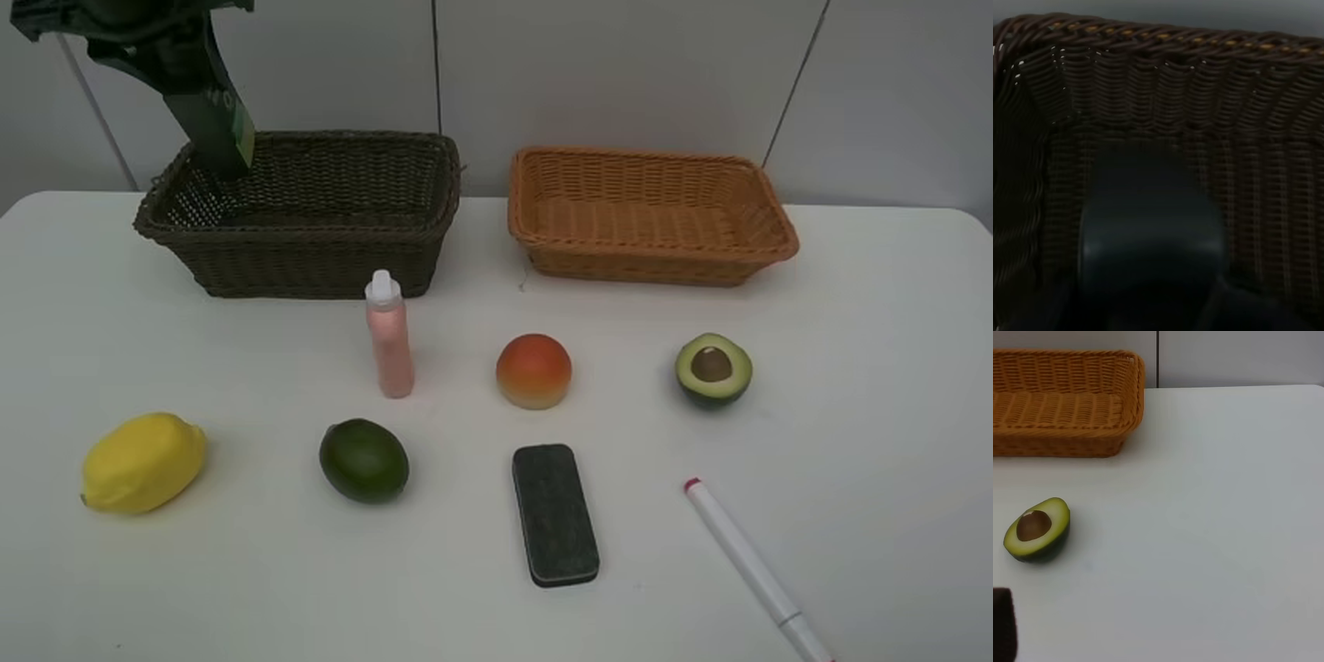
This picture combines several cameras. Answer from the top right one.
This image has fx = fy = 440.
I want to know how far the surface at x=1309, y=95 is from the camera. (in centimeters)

31.6 cm

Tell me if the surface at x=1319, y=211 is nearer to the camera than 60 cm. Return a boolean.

true

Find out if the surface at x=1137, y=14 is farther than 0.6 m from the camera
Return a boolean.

false

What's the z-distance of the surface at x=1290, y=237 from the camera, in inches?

13.4 in

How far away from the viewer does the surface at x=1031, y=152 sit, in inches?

12.3 in

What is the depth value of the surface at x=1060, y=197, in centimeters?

31.7 cm

